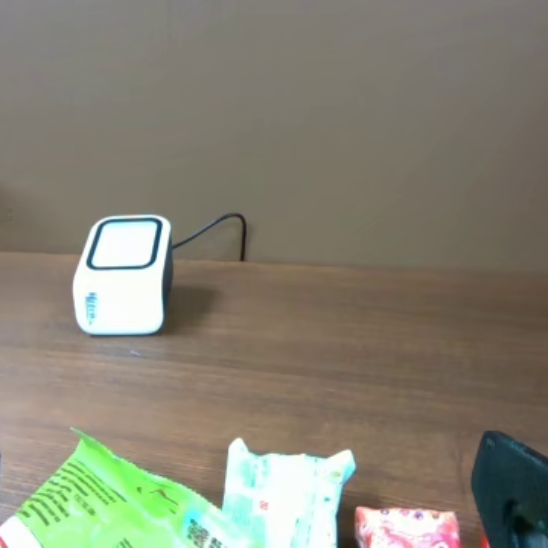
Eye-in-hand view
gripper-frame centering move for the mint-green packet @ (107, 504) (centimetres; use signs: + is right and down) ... (-7, 15)
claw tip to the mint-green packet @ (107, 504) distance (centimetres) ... 20
